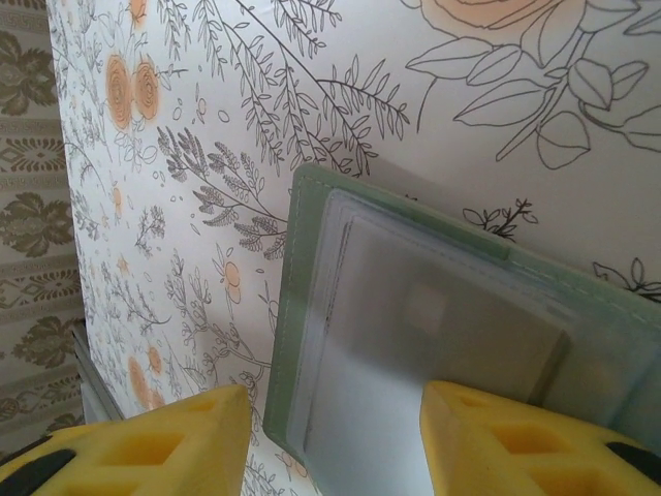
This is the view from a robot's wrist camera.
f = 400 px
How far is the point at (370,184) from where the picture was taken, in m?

0.104

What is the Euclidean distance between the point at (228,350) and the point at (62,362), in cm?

41.1

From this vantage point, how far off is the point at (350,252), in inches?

4.1

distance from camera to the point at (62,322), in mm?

457

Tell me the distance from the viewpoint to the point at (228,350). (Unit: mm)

180

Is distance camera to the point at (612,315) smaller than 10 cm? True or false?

True

